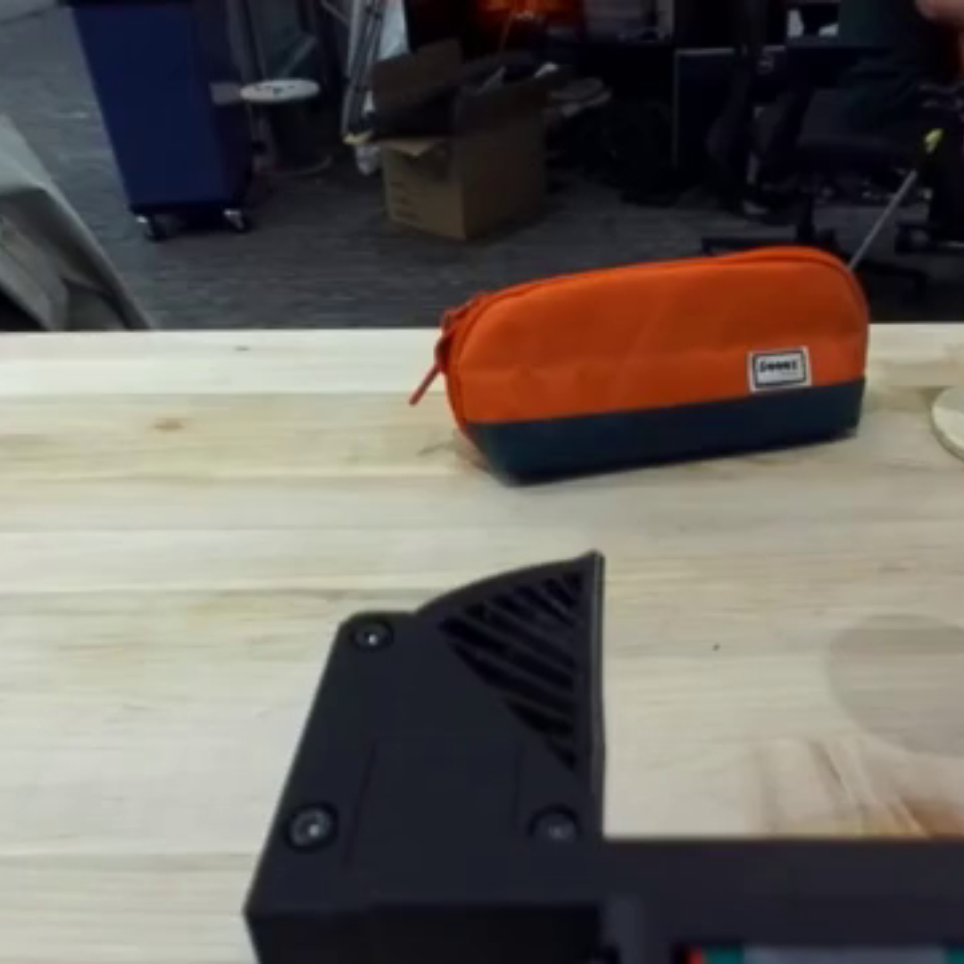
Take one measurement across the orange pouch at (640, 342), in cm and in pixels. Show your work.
Physical size ≈ 10.5 cm
Endpoints: (630, 266), (656, 462)
Apparent size = √((656 − 630)² + (462 − 266)²) = 198 px
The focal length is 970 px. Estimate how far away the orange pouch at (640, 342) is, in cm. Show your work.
Distance = focal length × physical size / apparent size = 970 × 10.5 / 198 = 51.4 cm
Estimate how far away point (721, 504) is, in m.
0.501
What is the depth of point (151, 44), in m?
3.305
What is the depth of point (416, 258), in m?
3.322
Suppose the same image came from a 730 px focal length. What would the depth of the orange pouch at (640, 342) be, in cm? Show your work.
Distance = focal length × physical size / apparent size = 730 × 10.5 / 198 = 38.7 cm
